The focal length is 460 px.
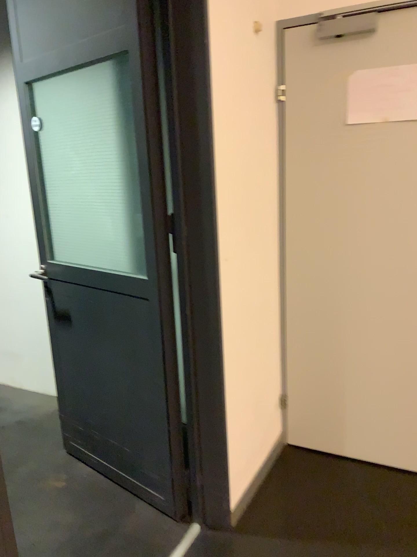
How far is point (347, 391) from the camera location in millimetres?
2252

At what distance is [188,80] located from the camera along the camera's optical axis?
4.97ft

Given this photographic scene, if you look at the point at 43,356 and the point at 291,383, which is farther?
the point at 43,356

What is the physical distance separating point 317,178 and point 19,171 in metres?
1.76

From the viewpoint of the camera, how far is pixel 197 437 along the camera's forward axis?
1827mm

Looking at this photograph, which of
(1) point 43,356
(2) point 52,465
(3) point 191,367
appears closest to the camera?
(3) point 191,367

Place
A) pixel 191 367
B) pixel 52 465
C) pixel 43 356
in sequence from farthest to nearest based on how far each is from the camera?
pixel 43 356
pixel 52 465
pixel 191 367

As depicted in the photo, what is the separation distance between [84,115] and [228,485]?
1.59 meters

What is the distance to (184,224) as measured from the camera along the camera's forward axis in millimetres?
1640

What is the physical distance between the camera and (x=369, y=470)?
7.27 feet

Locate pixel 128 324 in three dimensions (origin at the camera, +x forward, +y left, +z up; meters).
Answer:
(1.89, 0.33, -0.19)

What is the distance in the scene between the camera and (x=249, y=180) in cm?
194

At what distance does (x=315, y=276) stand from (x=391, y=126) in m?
0.73

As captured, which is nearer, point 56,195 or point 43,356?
point 56,195

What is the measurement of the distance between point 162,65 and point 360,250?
3.77 feet

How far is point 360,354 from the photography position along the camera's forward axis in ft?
7.17

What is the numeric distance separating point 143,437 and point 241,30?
5.55 feet

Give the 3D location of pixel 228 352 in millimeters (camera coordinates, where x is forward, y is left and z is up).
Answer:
(1874, -76, -306)

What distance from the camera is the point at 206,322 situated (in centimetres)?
170

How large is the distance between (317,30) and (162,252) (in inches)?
45.2

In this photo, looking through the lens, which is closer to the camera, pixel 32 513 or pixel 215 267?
pixel 215 267

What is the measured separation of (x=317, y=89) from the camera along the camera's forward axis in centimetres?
200

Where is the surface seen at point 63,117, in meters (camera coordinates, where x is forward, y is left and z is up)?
(1.92, 0.61, 0.66)
